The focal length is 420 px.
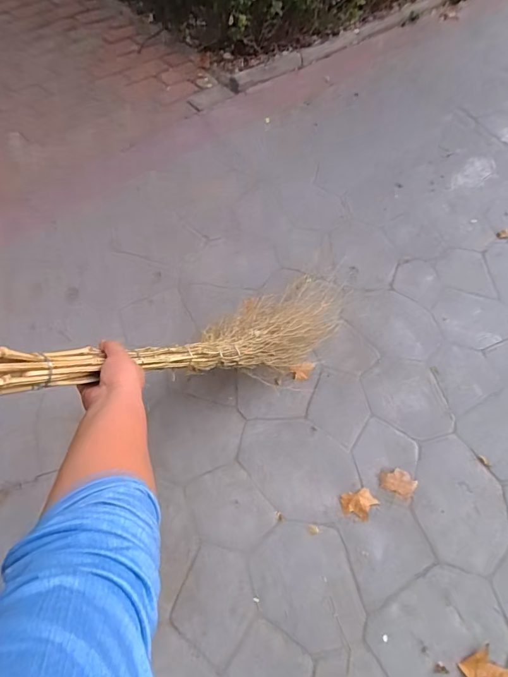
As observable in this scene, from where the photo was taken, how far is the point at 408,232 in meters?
1.889

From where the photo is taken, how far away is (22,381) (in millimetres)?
419

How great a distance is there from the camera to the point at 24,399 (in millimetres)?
1307

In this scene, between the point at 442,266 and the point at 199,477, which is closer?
the point at 199,477

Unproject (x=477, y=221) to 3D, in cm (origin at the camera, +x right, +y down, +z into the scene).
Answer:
(106.4, -55.7, 199.1)

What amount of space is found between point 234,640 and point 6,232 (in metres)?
1.682

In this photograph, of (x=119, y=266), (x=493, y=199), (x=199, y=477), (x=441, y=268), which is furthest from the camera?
(x=493, y=199)

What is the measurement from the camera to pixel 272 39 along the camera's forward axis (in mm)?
2407

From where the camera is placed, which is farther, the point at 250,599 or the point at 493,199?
the point at 493,199

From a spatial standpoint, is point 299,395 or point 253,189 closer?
point 299,395

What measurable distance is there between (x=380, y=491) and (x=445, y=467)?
0.248 meters

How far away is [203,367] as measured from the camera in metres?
0.807

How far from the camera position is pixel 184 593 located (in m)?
1.097

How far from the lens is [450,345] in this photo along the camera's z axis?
5.248 ft

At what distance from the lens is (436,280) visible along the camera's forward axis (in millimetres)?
1773

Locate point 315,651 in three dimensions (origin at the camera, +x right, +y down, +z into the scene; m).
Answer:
(0.156, 0.791, 1.058)

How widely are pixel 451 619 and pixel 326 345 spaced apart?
33.95 inches

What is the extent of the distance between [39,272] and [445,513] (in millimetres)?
1599

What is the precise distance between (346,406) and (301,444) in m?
0.215

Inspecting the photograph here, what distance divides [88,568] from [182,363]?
19.80 inches

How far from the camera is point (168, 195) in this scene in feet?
6.331

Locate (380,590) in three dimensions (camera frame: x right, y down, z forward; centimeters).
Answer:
(34.6, 68.8, 114.3)

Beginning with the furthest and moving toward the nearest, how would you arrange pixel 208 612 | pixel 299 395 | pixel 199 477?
pixel 299 395 > pixel 199 477 > pixel 208 612
